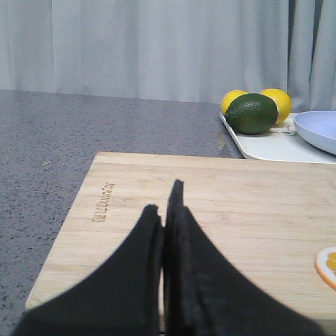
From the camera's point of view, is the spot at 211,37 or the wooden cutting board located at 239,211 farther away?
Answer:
Looks like the spot at 211,37.
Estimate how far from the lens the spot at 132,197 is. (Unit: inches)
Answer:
It's 12 in away.
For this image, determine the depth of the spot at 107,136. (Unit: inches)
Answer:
Approximately 20 in.
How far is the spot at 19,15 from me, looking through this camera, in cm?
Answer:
Maybe 69 cm.
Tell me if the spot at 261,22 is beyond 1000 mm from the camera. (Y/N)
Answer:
N
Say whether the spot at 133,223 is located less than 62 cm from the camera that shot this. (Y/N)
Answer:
Y
